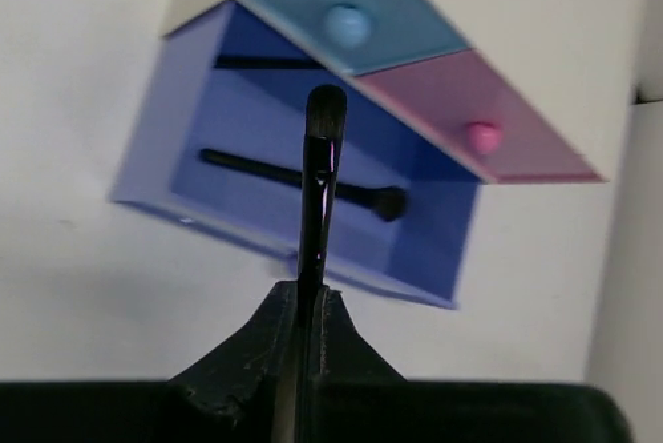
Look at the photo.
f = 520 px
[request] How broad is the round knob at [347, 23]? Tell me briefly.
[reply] That'd be about 20 mm.
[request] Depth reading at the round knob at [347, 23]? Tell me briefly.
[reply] About 220 mm from the camera.
